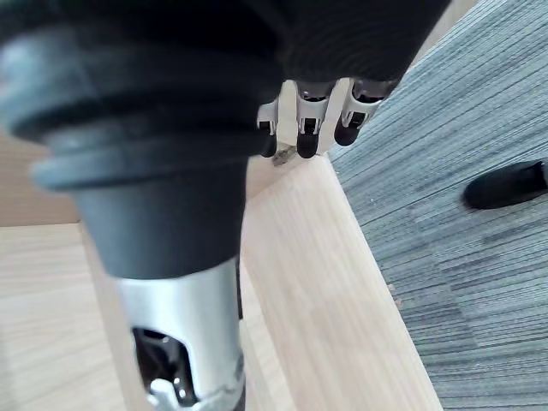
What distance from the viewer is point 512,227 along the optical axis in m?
0.458

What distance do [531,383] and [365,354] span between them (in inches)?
11.44

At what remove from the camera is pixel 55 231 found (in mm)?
470

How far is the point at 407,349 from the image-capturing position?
529 mm

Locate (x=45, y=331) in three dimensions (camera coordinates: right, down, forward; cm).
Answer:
(-35.1, 18.4, 39.9)

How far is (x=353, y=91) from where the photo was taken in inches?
5.12

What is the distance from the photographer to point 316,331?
625mm

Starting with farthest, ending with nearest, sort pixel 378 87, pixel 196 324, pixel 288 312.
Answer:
1. pixel 288 312
2. pixel 378 87
3. pixel 196 324

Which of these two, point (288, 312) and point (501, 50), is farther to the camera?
point (288, 312)

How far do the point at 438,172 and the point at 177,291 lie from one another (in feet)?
1.989

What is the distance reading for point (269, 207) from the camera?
2.276ft

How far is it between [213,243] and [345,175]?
24.78 inches

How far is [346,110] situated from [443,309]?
55.7cm

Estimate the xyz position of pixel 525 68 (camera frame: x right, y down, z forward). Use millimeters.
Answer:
(455, -259, 436)

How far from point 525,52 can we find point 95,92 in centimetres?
67.7

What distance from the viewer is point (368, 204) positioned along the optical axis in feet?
2.015

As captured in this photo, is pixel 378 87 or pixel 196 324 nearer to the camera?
pixel 196 324

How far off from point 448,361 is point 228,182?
2.225 feet

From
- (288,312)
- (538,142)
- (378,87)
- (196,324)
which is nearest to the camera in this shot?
(196,324)

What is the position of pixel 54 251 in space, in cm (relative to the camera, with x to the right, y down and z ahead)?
(-38.1, 6.4, 45.5)

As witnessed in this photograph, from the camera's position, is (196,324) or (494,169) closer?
(196,324)

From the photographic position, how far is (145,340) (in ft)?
0.207

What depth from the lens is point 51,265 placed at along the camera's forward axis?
44.3cm
